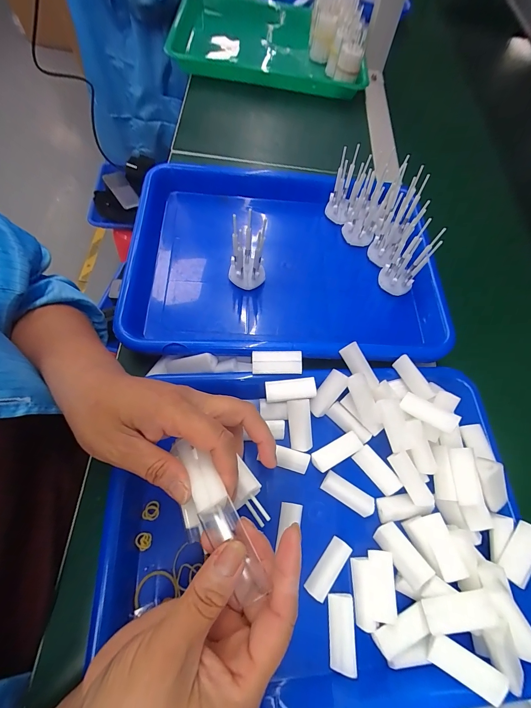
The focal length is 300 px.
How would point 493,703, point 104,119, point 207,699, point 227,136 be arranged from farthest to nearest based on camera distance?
point 104,119 > point 227,136 > point 493,703 > point 207,699

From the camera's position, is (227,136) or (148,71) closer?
(227,136)

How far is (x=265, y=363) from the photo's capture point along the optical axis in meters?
0.271

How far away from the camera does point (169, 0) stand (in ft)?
2.241

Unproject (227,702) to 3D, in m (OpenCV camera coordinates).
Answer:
(-0.017, 0.158, 0.123)

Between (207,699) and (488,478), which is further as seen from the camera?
(488,478)

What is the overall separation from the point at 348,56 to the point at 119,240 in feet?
2.170

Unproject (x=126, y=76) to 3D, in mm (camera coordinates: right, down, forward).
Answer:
(-349, -695, 835)

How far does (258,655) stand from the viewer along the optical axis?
0.435 ft

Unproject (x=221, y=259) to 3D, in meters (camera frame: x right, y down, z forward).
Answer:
(-0.049, -0.104, 0.351)

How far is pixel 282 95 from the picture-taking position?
0.547m

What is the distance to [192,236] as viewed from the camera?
367 mm

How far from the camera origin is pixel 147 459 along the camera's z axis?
17.7cm

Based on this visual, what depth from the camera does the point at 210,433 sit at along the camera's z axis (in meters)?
0.175

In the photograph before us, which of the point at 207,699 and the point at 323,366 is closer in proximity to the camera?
the point at 207,699

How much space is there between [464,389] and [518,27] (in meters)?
1.418

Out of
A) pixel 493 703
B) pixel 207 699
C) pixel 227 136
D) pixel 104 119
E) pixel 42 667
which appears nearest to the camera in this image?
pixel 207 699

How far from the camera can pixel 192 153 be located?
1.463 ft

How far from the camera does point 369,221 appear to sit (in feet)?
1.178

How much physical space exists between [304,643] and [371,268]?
0.369 meters

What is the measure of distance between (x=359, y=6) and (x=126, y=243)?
2.245ft

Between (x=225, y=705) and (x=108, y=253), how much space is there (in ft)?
4.924

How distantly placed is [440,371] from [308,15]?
682 millimetres
